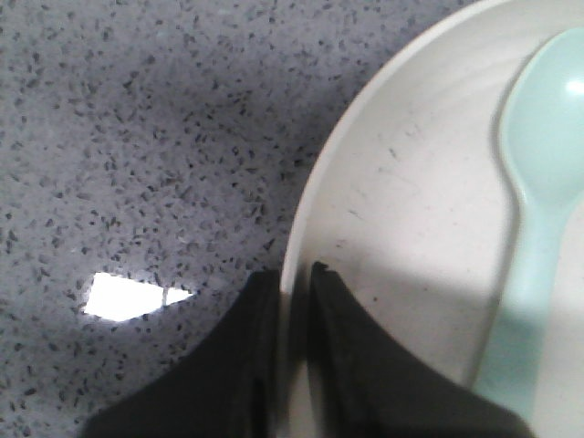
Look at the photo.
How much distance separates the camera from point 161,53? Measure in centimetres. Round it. Close to 14 cm.
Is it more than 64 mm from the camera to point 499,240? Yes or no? yes
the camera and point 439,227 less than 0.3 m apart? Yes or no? yes
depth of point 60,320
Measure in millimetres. Looks like 131 mm.
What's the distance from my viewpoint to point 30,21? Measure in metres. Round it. Estimated at 0.14 m.
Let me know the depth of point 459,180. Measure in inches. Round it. Point 459,180 sits about 6 in away.
